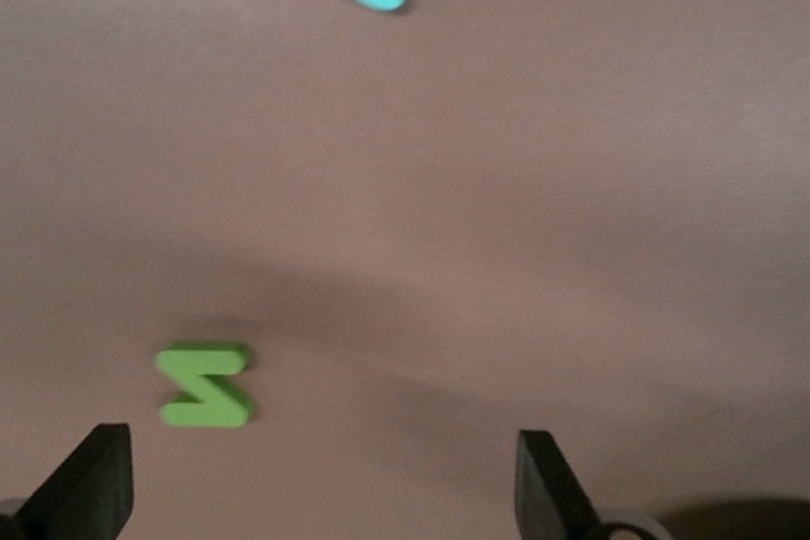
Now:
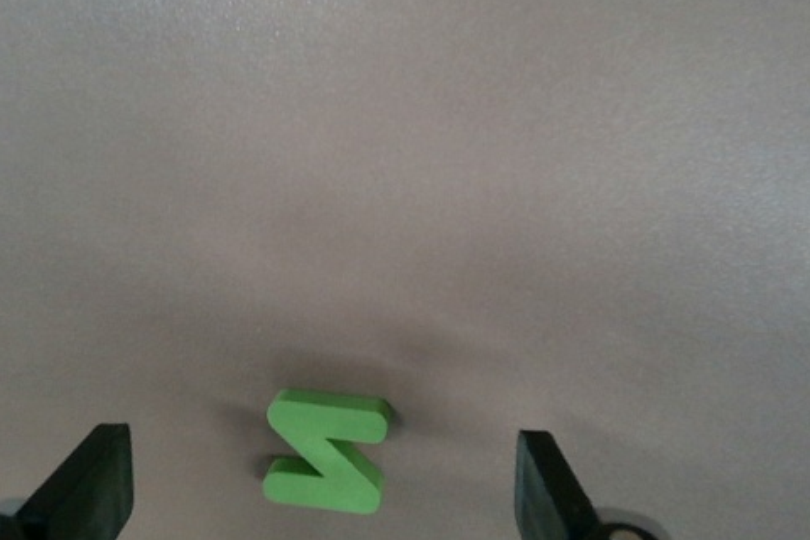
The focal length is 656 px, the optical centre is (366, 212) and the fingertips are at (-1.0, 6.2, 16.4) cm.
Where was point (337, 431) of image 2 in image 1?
[208, 368]
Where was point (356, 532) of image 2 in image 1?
[230, 440]
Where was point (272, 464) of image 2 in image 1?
[166, 397]
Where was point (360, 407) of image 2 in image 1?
[223, 349]
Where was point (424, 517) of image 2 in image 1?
[283, 425]
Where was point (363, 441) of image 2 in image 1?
[227, 373]
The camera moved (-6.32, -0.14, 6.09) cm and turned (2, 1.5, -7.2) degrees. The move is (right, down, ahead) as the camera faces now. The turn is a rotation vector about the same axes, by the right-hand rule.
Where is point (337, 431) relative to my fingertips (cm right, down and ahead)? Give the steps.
In image 1: (208, 368)
Lens distortion: small
With the camera's turn undone = (208, 368) rotated by (-2, -1.5, 7.2) degrees = (168, 371)
Parallax in x = 168 - 337 = -169 px
Pixels from centre = 168 - 366 = -198 px
Depth = (focal length * move right - pixels from centre * move ahead) / parallax = (656 * (-6.32) - (-198) * 6.09) / (-169) = (-4145.92 - (-1205.82)) / (-169) = -2940.1 / (-169) = 17.4 cm
Right of the camera = (x - centre x) * depth / focal length = (337 - 366) * 17.4 / 656 = -0.8 cm
Down from the camera = (y - centre y) * depth / focal length = (431 - 212) * 17.4 / 656 = 5.8 cm
From the fingertips = (right, down, depth) - fingertips = (-0.8, 5.8, 17.4) - (-1.0, 6.2, 16.4) = (0.2, -0.4, 1.0) cm
Would closing now pinch that exact spot? maybe
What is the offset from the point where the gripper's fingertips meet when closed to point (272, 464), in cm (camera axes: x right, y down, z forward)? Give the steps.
In image 1: (166, 397)
Lens distortion: small
With the camera's turn undone = (166, 397) rotated by (-2, -1.5, 7.2) degrees = (121, 395)
Parallax in x = 121 - 272 = -151 px
Pixels from centre = 121 - 366 = -245 px
Depth = (focal length * move right - pixels from centre * move ahead) / parallax = (656 * (-6.32) - (-245) * 6.09) / (-151) = (-4145.92 - (-1492.05)) / (-151) = -2653.87 / (-151) = 17.6 cm
Right of the camera = (x - centre x) * depth / focal length = (272 - 366) * 17.6 / 656 = -2.5 cm
Down from the camera = (y - centre y) * depth / focal length = (464 - 212) * 17.6 / 656 = 6.8 cm
From the fingertips = (right, down, depth) - fingertips = (-2.5, 6.8, 17.6) - (-1.0, 6.2, 16.4) = (-1.5, 0.6, 1.2) cm
Would closing now pinch that exact spot? maybe
